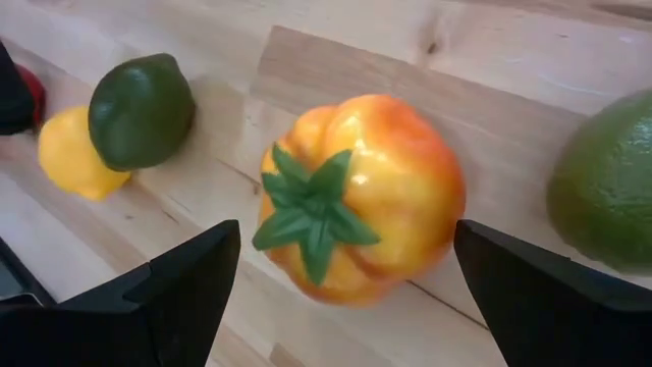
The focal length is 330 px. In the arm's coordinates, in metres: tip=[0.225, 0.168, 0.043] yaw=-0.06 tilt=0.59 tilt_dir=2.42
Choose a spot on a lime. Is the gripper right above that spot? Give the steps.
Lime: pixel (141, 110)
Spot straight below the gripper: (356, 237)
Gap right in the image ≈ -0.133 m
Gap up in the image ≈ 0.056 m
Image right, in the arm's axes = (cos(yaw), sin(yaw)) = (cos(-0.06), sin(-0.06)) = (0.998, -0.060)
Image up, in the arm's axes = (-sin(yaw), cos(yaw)) = (0.060, 0.998)
Move = gap right · image right + gap up · image up = -0.133 · (0.998, -0.060) + 0.056 · (0.060, 0.998) = (-0.129, 0.064) m
Target = tip + move = (0.225, 0.168) + (-0.129, 0.064) = (0.096, 0.232) m
Length of the move = √((-0.129)² + 0.064²) = 0.144 m
Lined up (within 0.02 m)? 0.144 ≥ 0.02, so no
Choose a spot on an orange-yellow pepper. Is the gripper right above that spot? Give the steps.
Orange-yellow pepper: pixel (356, 194)
Spot straight below the gripper: (356, 237)
Gap right in the image ≈ 0.003 m
Gap up in the image ≈ 0.014 m
Image right, in the arm's axes = (cos(yaw), sin(yaw)) = (cos(-0.06), sin(-0.06)) = (0.998, -0.060)
Image up, in the arm's axes = (-sin(yaw), cos(yaw)) = (0.060, 0.998)
Move = gap right · image right + gap up · image up = 0.003 · (0.998, -0.060) + 0.014 · (0.060, 0.998) = (0.004, 0.014) m
Target = tip + move = (0.225, 0.168) + (0.004, 0.014) = (0.229, 0.182) m
Length of the move = √(0.004² + 0.014²) = 0.015 m
Lined up (within 0.02 m)? 0.015 < 0.02, so yes
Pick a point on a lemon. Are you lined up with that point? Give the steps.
Lemon: pixel (77, 153)
Spot straight below the gripper: (356, 237)
Gap right in the image ≈ -0.208 m
Gap up in the image ≈ 0.035 m
Image right, in the arm's axes = (cos(yaw), sin(yaw)) = (cos(-0.06), sin(-0.06)) = (0.998, -0.060)
Image up, in the arm's axes = (-sin(yaw), cos(yaw)) = (0.060, 0.998)
Move = gap right · image right + gap up · image up = -0.208 · (0.998, -0.060) + 0.035 · (0.060, 0.998) = (-0.205, 0.047) m
Target = tip + move = (0.225, 0.168) + (-0.205, 0.047) = (0.020, 0.215) m
Length of the move = √((-0.205)² + 0.047²) = 0.210 m
Lined up (within 0.02 m)? 0.210 ≥ 0.02, so no
